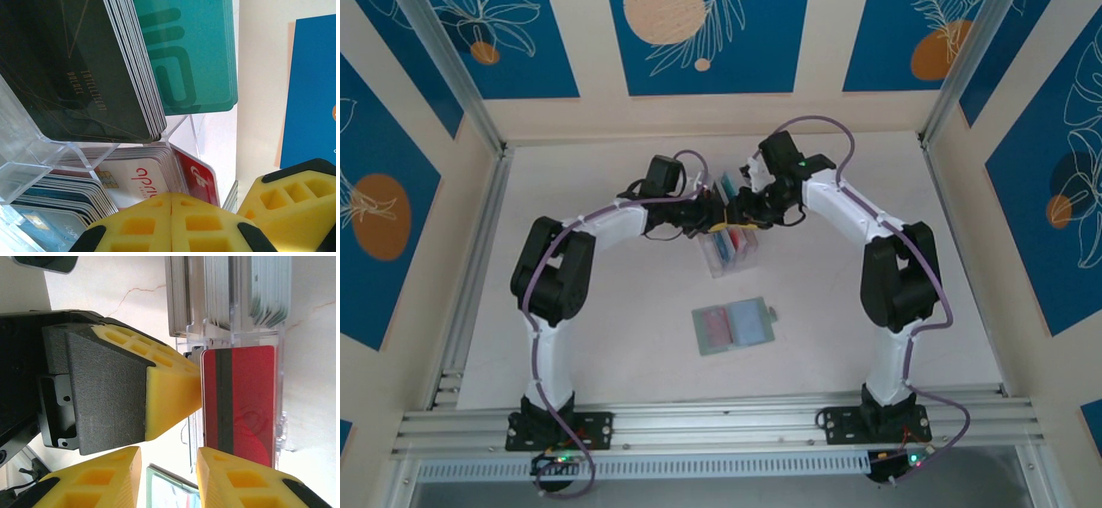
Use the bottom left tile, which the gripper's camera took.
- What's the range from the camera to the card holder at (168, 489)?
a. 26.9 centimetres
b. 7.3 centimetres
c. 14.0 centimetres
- a
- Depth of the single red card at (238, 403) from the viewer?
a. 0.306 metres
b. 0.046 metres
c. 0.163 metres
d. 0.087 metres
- d
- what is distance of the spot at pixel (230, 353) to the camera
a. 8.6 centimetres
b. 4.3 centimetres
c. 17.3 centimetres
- a
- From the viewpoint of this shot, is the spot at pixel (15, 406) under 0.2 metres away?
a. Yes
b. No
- a
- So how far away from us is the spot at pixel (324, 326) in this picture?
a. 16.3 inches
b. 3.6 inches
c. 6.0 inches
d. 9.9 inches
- c
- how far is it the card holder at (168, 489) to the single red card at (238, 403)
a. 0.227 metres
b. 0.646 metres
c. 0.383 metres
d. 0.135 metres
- a
